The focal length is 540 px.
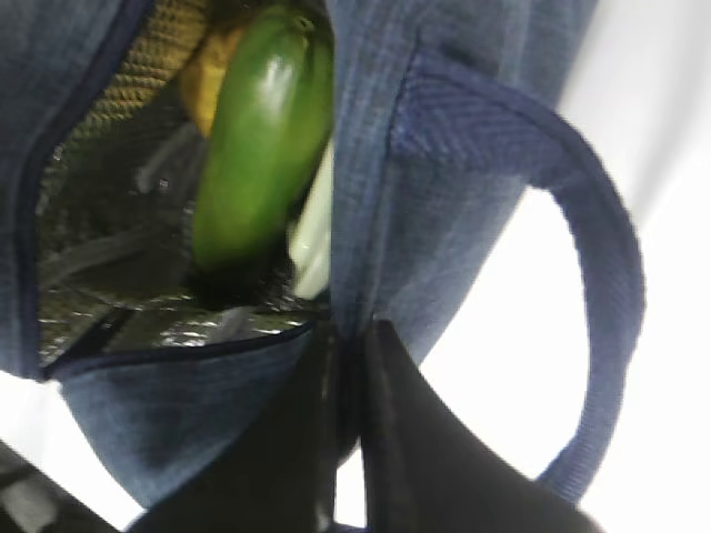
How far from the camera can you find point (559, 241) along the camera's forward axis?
25.2cm

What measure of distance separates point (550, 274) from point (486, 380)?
0.06 metres

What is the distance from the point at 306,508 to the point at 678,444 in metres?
0.24

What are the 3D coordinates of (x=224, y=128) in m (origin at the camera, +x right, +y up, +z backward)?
(-0.043, 0.038, -0.175)

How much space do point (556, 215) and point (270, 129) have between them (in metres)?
0.15

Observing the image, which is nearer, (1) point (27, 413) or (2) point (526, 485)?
(2) point (526, 485)

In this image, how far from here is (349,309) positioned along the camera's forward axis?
11.5 centimetres

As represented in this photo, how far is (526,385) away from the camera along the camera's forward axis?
0.27m

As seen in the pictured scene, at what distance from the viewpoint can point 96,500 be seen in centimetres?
39.4

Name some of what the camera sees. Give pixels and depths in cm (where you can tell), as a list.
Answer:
- handle (589, 243)
- yellow pear (212, 79)
- dark green cucumber (261, 144): 17.0 cm

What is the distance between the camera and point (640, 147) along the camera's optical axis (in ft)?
0.77

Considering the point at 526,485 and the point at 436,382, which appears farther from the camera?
the point at 436,382

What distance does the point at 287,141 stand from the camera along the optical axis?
0.17 meters

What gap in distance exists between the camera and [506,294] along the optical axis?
26.4 cm

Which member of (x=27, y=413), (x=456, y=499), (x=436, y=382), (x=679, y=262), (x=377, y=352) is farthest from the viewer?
(x=27, y=413)

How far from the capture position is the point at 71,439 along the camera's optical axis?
39.8cm

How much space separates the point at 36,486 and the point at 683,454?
441 millimetres

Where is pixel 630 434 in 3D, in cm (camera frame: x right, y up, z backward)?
(12.4, -8.6, -25.0)
